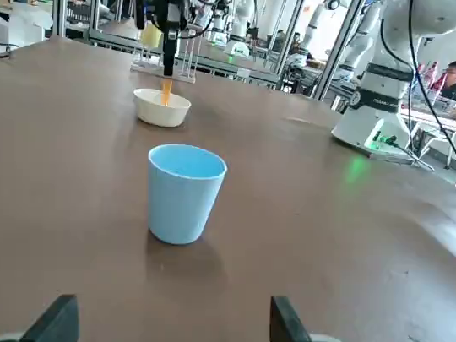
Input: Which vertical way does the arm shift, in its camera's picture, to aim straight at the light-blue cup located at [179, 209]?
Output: Up.
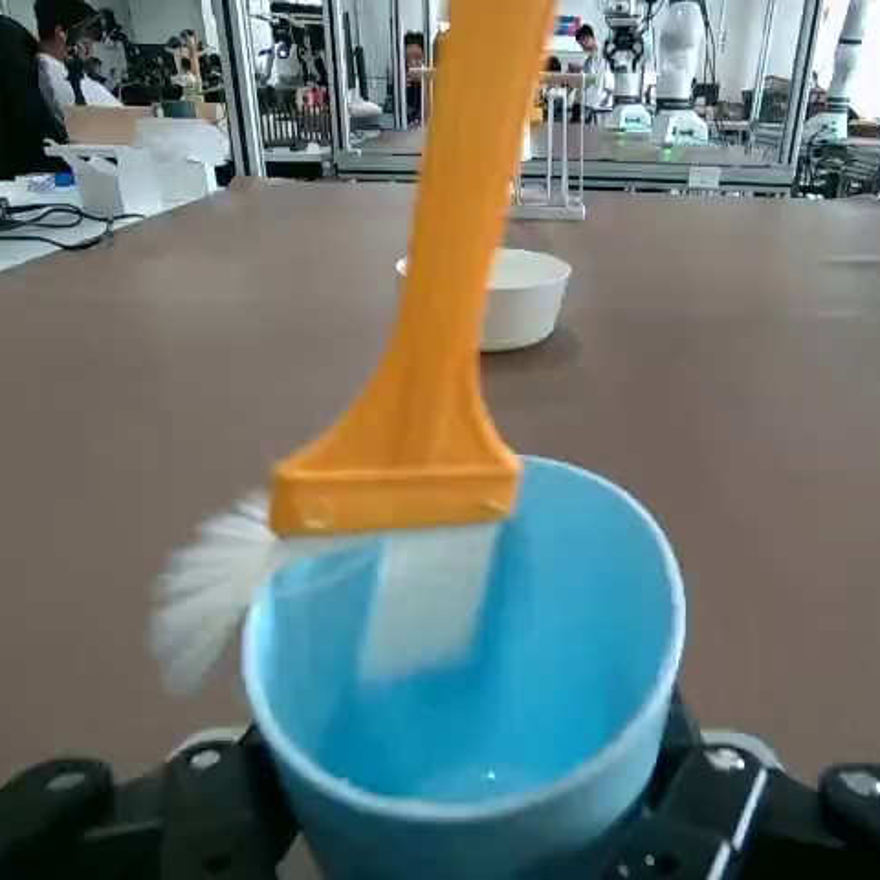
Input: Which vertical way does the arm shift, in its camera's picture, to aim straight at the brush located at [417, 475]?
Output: Up.
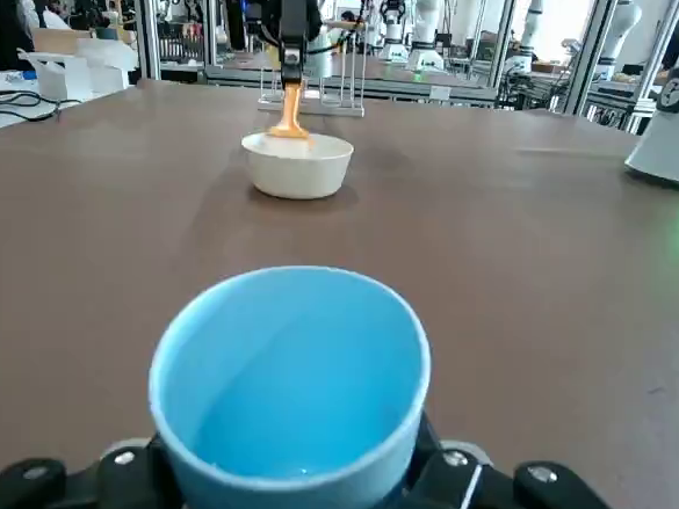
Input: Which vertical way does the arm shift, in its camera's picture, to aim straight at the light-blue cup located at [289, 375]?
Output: Up.
